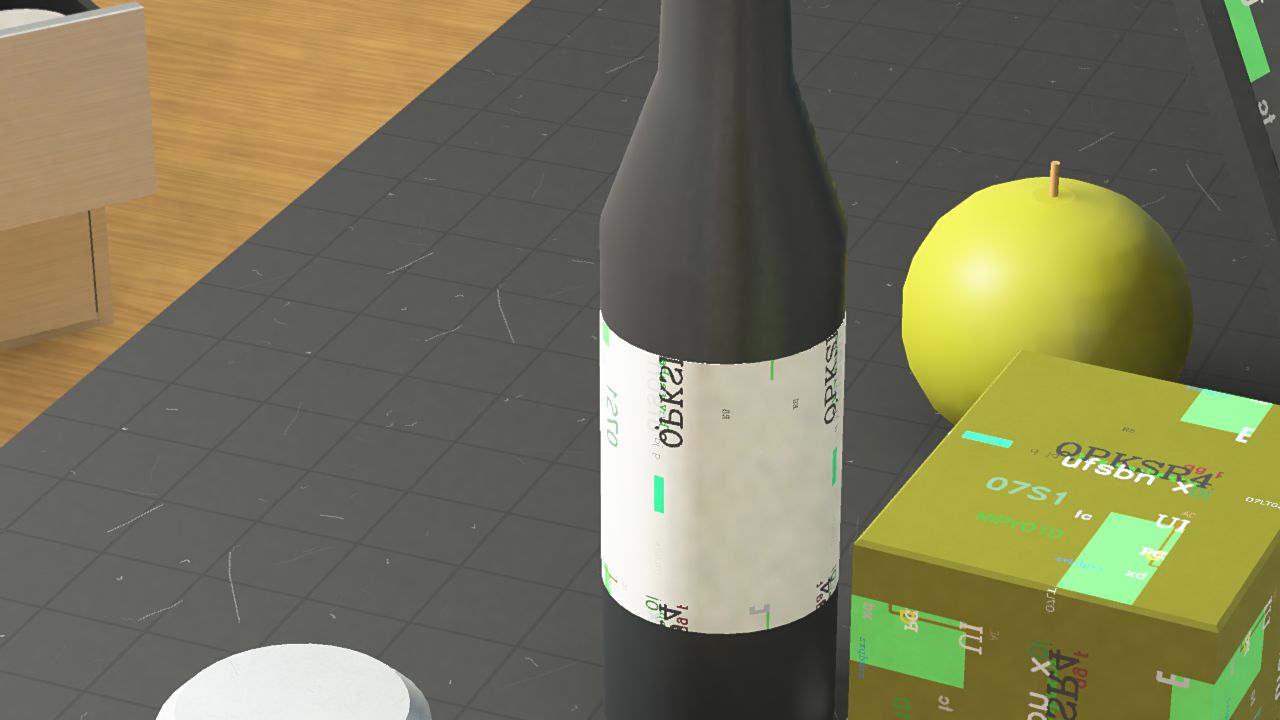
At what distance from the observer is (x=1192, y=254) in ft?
3.825

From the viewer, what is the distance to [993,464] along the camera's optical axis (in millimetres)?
598

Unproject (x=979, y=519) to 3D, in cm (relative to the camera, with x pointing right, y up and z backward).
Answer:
(5.5, -2.6, -58.2)

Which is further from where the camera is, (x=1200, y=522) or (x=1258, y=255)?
(x=1258, y=255)

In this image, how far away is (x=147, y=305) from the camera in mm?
2697

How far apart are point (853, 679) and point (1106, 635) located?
1.85 inches

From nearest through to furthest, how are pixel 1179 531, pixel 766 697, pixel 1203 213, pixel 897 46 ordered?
pixel 1179 531 → pixel 766 697 → pixel 1203 213 → pixel 897 46

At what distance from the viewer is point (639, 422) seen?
86.9 centimetres

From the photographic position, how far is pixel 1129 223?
1019 mm

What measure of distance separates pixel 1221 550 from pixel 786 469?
302 millimetres

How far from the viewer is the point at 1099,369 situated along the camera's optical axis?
24.72 inches

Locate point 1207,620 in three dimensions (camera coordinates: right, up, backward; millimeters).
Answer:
(87, -40, -555)

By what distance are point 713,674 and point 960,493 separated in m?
0.310

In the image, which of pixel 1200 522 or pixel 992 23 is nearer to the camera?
pixel 1200 522

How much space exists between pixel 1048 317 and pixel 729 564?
165mm

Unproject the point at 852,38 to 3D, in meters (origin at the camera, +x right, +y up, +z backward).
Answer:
(0.078, 0.118, -1.326)

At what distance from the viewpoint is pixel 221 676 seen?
697 millimetres

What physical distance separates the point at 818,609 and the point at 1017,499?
0.313m

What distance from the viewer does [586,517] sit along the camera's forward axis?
3.336 feet

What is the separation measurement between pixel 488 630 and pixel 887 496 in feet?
0.434

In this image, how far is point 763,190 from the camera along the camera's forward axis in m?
0.840

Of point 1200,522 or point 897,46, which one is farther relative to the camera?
point 897,46

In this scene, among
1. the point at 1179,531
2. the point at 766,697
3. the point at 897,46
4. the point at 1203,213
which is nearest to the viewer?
the point at 1179,531
